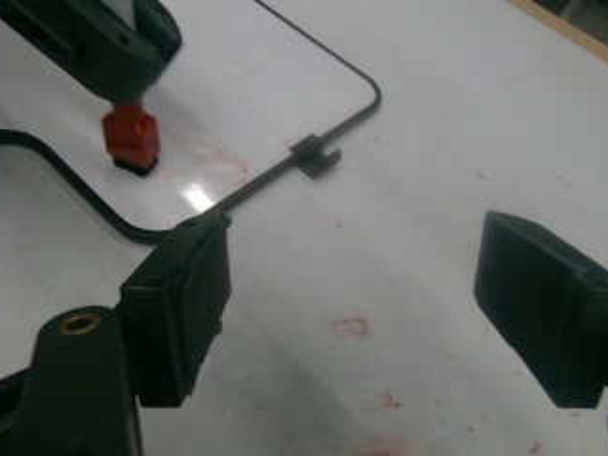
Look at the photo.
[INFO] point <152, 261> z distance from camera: 7.8 centimetres
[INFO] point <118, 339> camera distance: 6.4 centimetres
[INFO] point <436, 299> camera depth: 16.7 centimetres
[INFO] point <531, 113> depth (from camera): 26.5 centimetres
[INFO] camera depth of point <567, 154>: 24.7 centimetres
